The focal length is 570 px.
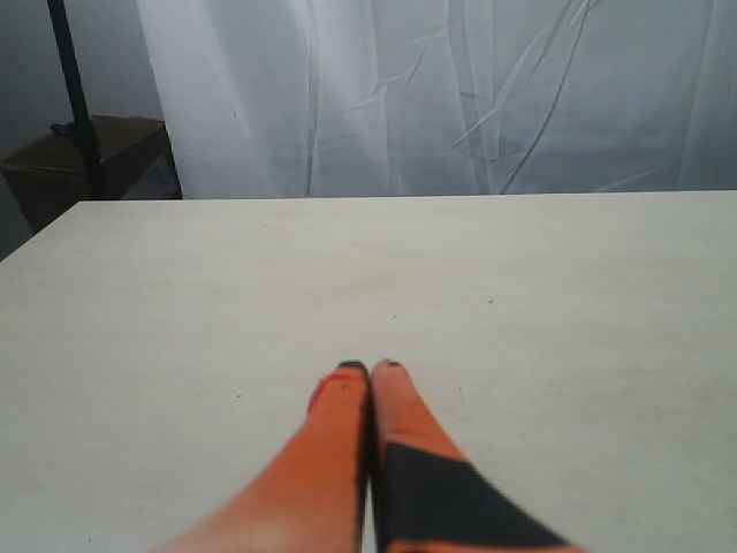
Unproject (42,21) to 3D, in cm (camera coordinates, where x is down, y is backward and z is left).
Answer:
(-33.1, -82.4, 46.8)

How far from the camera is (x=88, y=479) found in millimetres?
338

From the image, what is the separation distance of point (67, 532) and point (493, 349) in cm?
29.5

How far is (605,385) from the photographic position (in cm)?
39.3

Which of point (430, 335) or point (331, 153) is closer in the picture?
point (430, 335)

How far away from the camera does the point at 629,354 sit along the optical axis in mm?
422

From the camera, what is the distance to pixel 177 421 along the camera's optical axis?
37.7 cm

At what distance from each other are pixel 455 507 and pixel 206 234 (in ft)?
1.914

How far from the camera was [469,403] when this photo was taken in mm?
381

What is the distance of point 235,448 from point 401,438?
0.299 metres

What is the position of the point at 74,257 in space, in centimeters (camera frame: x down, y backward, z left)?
(0.6, -58.2, 29.8)

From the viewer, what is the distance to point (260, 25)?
0.728m

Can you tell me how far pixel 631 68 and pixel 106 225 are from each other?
67.9 centimetres

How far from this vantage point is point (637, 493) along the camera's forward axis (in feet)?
1.041

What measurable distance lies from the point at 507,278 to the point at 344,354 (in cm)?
17.9

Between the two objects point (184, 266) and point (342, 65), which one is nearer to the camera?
point (184, 266)

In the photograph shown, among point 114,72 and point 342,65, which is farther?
point 114,72

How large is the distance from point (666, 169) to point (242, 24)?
0.609m

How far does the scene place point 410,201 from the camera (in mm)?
685

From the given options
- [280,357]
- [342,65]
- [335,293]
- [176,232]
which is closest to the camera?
[280,357]

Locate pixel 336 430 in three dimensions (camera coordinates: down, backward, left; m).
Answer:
(0.027, -0.087, 0.005)

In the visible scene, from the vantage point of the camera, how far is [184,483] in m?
0.334

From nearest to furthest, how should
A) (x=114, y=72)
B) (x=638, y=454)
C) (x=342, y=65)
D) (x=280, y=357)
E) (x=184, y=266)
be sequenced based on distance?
(x=638, y=454) < (x=280, y=357) < (x=184, y=266) < (x=342, y=65) < (x=114, y=72)
